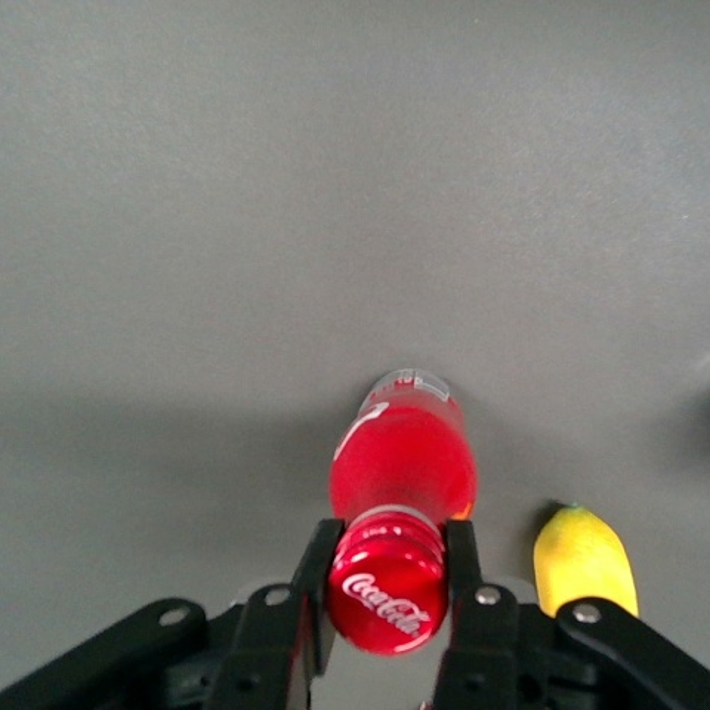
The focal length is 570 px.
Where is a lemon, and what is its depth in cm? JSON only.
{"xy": [580, 558], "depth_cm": 29.2}
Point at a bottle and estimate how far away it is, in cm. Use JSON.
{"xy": [403, 479], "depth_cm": 17.3}
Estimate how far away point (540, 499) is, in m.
0.327
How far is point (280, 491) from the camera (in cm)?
32.2
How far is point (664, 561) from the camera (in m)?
0.334
